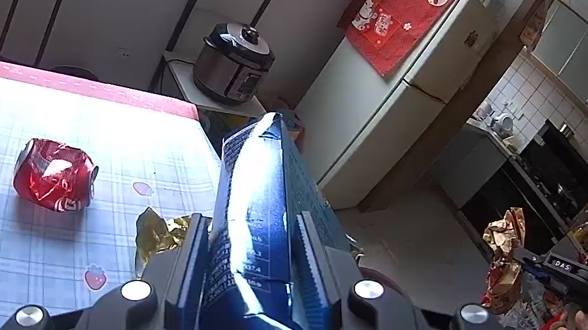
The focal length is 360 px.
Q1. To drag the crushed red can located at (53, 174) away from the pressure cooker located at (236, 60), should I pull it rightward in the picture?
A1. no

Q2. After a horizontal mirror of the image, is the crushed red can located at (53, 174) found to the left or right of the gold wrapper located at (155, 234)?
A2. right

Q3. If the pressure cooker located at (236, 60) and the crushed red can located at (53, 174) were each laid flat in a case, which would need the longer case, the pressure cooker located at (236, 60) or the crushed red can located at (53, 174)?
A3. the pressure cooker

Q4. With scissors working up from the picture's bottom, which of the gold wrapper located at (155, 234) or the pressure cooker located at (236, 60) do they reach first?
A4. the gold wrapper

